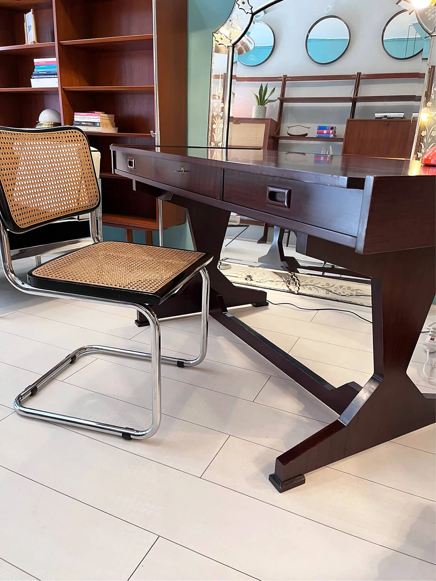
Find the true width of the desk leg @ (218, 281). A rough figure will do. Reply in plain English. About 2 ft, judging by the image.
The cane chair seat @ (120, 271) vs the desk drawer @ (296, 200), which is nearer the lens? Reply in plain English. The closer one is the desk drawer.
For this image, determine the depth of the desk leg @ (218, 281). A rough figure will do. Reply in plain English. The desk leg @ (218, 281) sits about 9 ft away.
